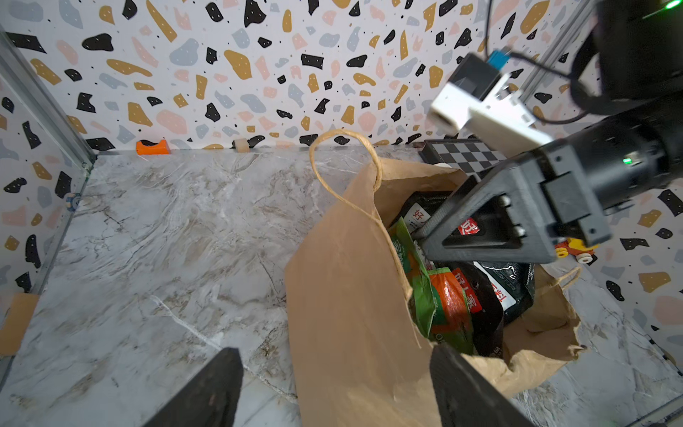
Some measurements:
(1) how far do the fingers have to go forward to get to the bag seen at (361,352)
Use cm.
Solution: 7
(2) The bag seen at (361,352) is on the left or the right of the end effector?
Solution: right
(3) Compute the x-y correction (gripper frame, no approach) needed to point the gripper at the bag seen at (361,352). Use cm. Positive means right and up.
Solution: [2, -9]
